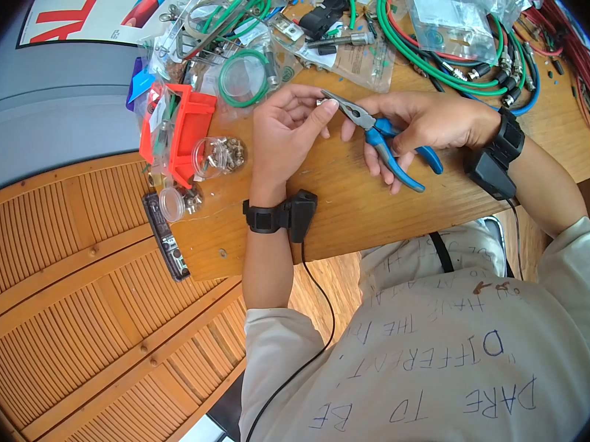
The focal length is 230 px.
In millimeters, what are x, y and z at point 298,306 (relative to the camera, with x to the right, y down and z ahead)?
(24, 536, 1357)

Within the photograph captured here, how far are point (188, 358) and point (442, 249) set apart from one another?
99.7 cm

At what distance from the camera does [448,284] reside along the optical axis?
0.272 m

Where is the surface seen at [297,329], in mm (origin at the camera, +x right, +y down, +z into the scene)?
(3, 168, 322)

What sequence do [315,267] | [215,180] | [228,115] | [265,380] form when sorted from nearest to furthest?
[265,380], [228,115], [215,180], [315,267]

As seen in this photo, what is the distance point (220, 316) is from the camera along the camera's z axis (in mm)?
985

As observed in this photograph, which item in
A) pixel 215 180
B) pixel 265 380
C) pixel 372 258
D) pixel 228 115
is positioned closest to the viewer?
pixel 265 380

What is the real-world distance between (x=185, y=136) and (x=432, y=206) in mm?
373

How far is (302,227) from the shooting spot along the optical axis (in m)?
0.304

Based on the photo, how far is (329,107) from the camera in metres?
0.219

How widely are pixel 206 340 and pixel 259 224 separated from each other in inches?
34.63

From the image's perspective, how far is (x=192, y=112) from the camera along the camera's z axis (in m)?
0.298

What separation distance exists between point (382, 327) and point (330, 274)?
943 mm

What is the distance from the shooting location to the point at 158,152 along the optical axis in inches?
12.12

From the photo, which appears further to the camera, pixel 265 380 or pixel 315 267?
pixel 315 267

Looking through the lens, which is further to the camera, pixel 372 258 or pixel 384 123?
pixel 372 258

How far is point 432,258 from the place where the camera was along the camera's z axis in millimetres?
344

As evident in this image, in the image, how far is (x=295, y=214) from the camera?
0.291 meters

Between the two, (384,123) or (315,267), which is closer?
(384,123)

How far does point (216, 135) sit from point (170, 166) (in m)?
0.097

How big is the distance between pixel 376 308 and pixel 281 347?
165 millimetres

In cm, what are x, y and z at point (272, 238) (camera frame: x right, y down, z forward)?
(-3.1, 2.4, 30.9)

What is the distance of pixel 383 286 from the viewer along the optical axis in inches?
15.54
